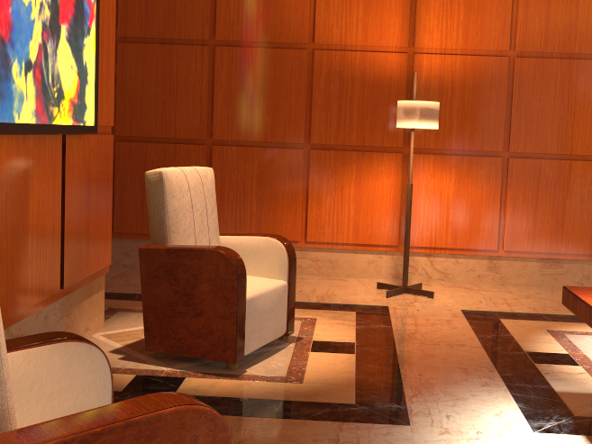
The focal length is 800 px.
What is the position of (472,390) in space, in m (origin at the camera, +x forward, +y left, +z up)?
(3.76, -0.83, -0.79)

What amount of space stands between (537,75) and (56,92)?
4.08 meters

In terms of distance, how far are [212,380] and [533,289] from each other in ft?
11.4

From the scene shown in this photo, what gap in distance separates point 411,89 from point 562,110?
3.98 feet

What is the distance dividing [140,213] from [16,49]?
3580 mm

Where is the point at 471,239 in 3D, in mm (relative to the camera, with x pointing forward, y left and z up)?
(6444, -1427, -139)

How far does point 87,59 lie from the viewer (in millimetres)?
3907

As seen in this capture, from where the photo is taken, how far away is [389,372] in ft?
13.1

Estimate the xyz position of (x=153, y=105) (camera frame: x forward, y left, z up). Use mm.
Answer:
(6522, 1158, 948)

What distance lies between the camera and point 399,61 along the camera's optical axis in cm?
633

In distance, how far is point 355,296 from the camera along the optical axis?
5.84 meters

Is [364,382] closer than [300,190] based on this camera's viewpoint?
Yes

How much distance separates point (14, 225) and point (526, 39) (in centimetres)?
442

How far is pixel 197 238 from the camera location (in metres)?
4.30

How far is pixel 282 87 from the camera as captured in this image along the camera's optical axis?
21.1 ft

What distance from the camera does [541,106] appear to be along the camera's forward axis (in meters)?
6.29

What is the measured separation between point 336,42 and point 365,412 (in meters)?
3.69

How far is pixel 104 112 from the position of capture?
4415 millimetres

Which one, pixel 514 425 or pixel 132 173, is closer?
pixel 514 425

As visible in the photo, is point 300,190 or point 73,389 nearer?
point 73,389

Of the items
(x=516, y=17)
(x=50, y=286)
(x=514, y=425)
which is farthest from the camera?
(x=516, y=17)

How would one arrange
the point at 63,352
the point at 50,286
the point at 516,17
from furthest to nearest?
the point at 516,17 → the point at 50,286 → the point at 63,352

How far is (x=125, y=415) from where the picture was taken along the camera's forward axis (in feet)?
5.35
